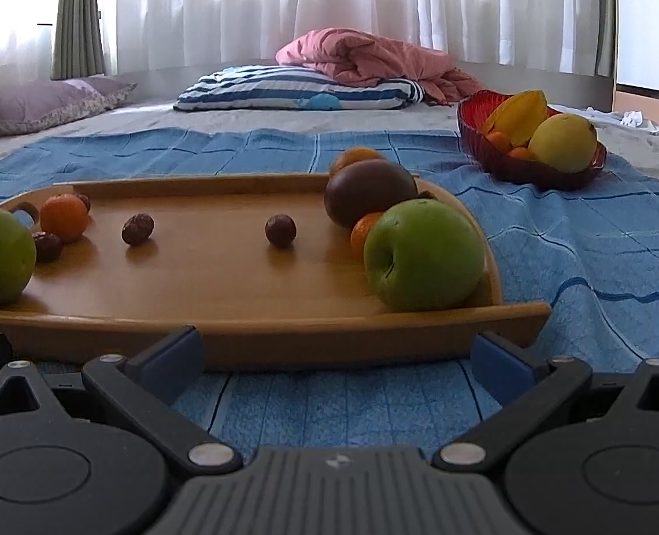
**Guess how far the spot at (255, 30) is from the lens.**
152.7 cm.

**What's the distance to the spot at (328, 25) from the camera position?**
151.2 cm.

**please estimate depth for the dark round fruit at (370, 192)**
28.3 cm.

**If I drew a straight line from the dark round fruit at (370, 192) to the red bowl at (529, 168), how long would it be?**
27.9 cm.

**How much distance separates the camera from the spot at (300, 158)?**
54.7 cm.

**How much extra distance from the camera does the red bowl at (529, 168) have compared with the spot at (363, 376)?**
27.0 cm.

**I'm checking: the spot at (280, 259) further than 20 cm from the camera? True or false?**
True.

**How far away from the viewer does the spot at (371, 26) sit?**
150.0 cm.

